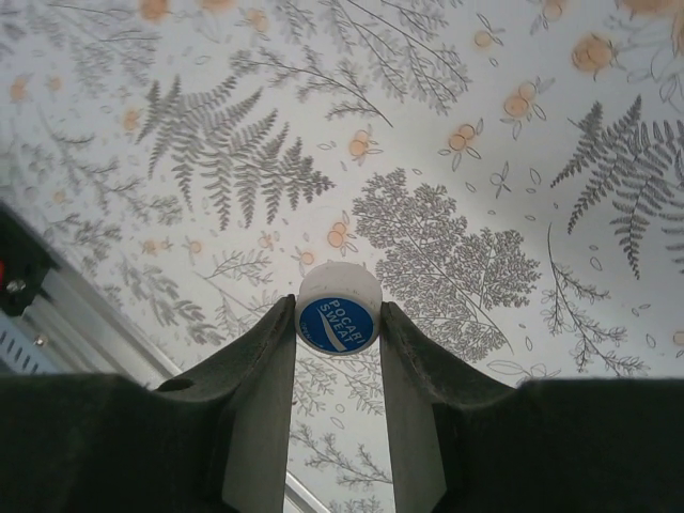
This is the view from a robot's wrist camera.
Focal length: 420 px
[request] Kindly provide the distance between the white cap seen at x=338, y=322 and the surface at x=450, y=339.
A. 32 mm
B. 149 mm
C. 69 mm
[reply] B
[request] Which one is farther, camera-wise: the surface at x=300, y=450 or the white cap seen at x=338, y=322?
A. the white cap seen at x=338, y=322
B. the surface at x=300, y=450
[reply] B
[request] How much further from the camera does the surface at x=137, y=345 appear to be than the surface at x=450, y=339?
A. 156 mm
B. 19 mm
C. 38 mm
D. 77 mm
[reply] D
